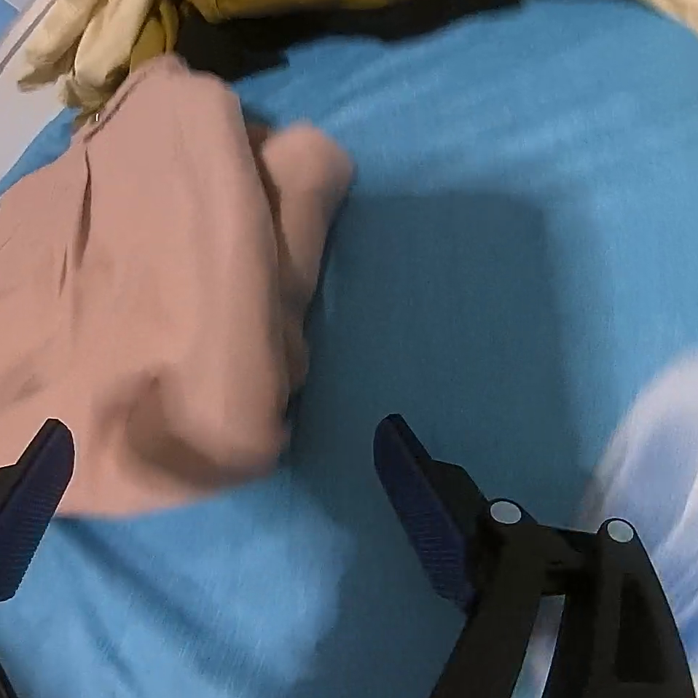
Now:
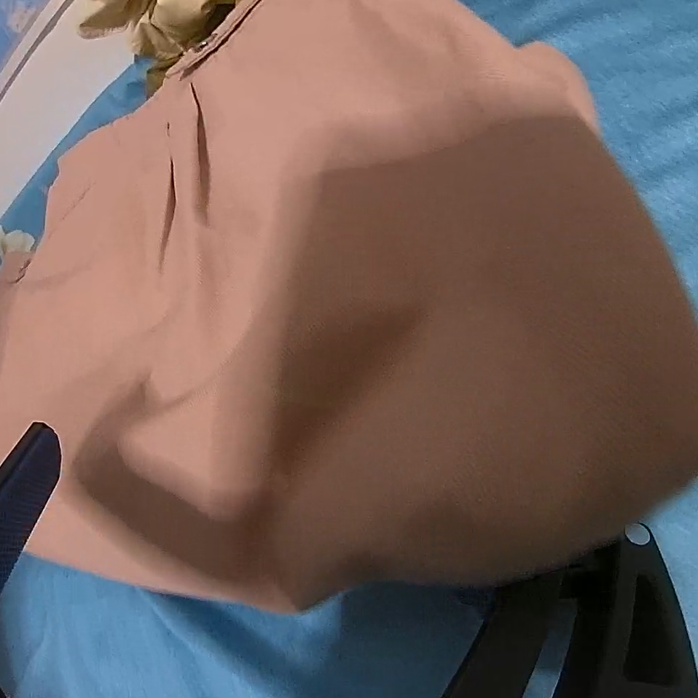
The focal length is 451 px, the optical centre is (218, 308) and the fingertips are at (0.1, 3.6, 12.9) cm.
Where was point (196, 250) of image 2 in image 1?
[72, 288]
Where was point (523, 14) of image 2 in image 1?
[340, 84]
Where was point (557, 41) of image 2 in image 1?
[351, 110]
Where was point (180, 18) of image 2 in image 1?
[92, 82]
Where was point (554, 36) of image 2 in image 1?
[354, 103]
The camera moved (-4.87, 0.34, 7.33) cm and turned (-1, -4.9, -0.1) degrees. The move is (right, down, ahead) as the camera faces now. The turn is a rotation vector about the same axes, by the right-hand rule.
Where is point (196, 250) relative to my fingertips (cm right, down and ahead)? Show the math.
Match in image 1: (72, 288)
Lens distortion: too large to triangulate
Depth ≈ 14.5 cm
Right of the camera = (x - centre x) * depth / focal length = (196 - 218) * 14.5 / 451 = -0.7 cm
Down from the camera = (y - centre y) * depth / focal length = (250 - 308) * 14.5 / 451 = -1.9 cm
From the fingertips = (right, down, depth) - fingertips = (-0.7, -1.9, 14.5) - (0.1, 3.6, 12.9) = (-0.8, -5.5, 1.6) cm
Between the fingers? no
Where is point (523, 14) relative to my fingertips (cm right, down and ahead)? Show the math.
Match in image 1: (340, 84)
Lens distortion: too large to triangulate
Depth ≈ 13.2 cm
Right of the camera ≈ 13.5 cm
Down from the camera ≈ -13.0 cm
From the fingertips = (right, down, depth) - fingertips = (13.5, -13.0, 13.2) - (0.1, 3.6, 12.9) = (13.4, -16.6, 0.3) cm
Between the fingers? no
